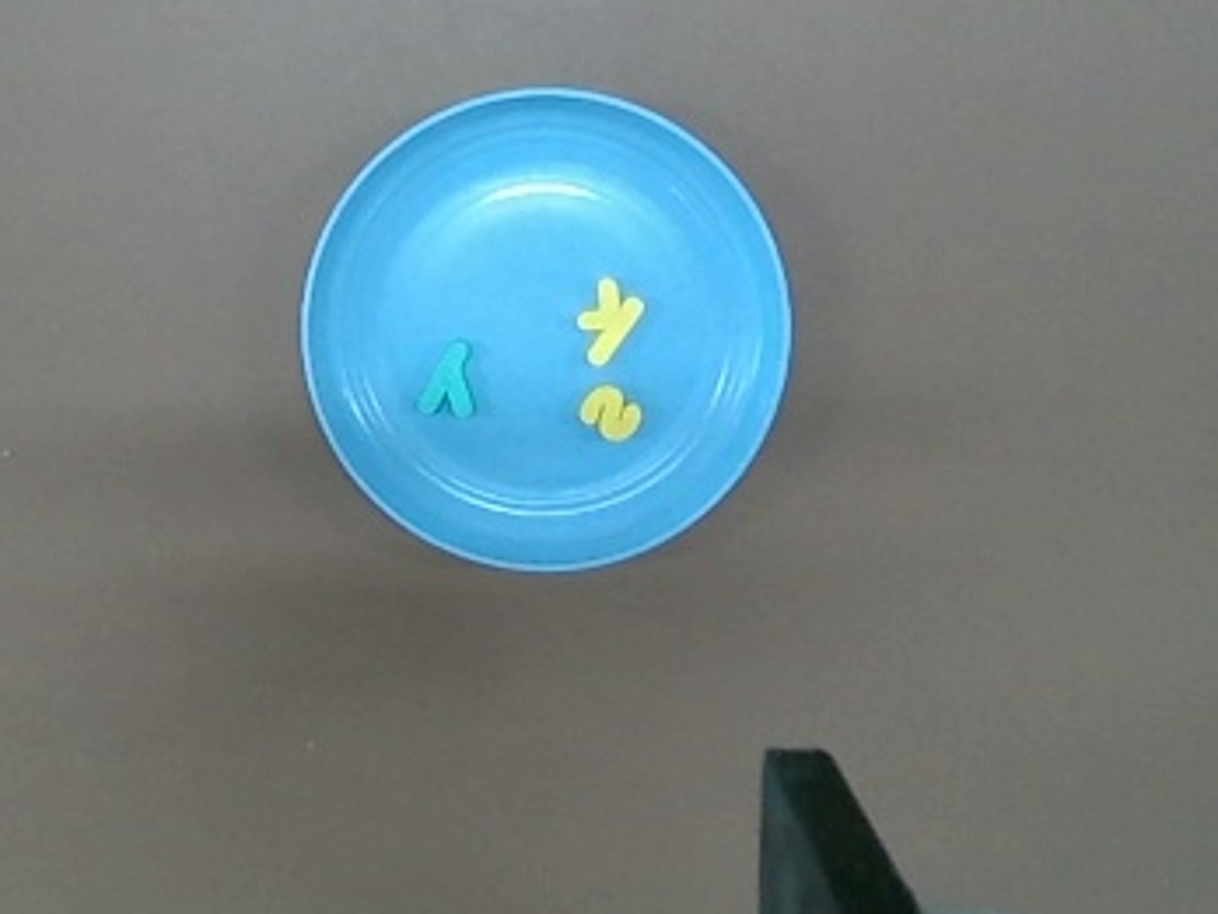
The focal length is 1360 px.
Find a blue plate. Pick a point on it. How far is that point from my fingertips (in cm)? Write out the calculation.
Where the fingertips would meet: pixel (366, 780), depth ≈ 16.4 cm
Blue plate: pixel (547, 306), depth ≈ 56.5 cm
Ahead = object depth - fingertip depth = 56.5 - 16.4 = 40.1 cm
Right of the fingertips ≈ 5.0 cm
Down from the fingertips ≈ -4.6 cm
Distance = √(ahead² + right² + down²) = √(40.1² + 5.0² + (-4.6)²) = 40.7 cm
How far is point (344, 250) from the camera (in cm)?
55.3
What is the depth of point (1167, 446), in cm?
57.4
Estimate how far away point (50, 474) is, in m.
0.582
